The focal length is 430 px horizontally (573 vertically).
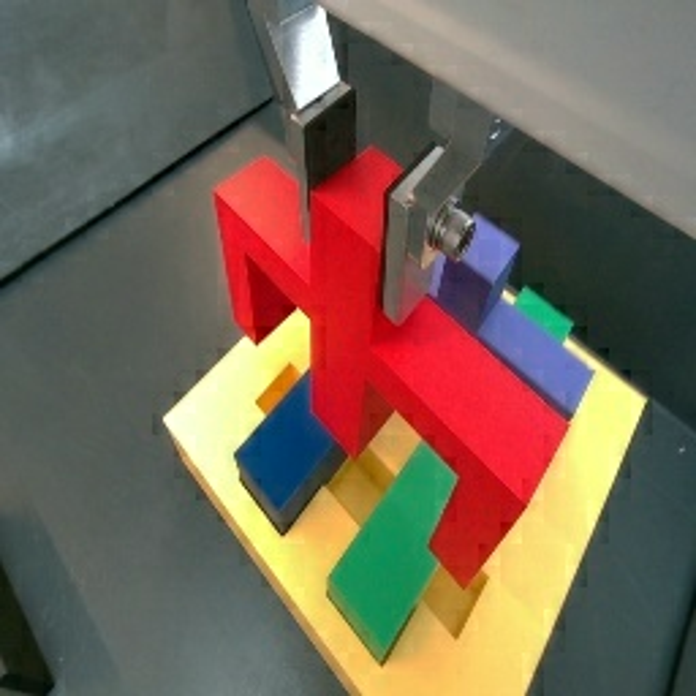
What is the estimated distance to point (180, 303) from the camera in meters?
0.381

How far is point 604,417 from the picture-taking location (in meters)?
0.280

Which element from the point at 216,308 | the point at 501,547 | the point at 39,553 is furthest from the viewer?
the point at 216,308

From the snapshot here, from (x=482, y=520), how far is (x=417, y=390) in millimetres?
42

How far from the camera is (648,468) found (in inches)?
12.73

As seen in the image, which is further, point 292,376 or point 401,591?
point 292,376

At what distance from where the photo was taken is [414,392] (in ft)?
0.469

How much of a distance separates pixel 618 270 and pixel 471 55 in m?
0.332

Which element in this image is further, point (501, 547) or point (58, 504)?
point (58, 504)

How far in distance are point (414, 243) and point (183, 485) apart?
25.2 cm

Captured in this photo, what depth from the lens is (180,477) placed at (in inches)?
12.18

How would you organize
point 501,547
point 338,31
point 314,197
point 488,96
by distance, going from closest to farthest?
point 488,96
point 314,197
point 501,547
point 338,31

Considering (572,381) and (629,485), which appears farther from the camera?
(629,485)

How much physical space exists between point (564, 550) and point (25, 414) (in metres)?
0.386

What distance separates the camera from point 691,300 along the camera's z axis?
1.008 feet

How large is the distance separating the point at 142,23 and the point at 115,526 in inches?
15.17

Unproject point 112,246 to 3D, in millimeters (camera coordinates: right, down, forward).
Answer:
(-221, -74, 410)

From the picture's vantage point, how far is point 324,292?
0.514 ft

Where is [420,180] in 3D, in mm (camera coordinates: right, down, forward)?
(21, -33, 111)

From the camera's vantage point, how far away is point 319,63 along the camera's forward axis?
0.127m

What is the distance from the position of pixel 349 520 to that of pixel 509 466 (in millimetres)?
132

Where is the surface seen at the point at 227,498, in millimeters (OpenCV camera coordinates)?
(-67, 67, 249)

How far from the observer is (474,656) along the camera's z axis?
215 mm
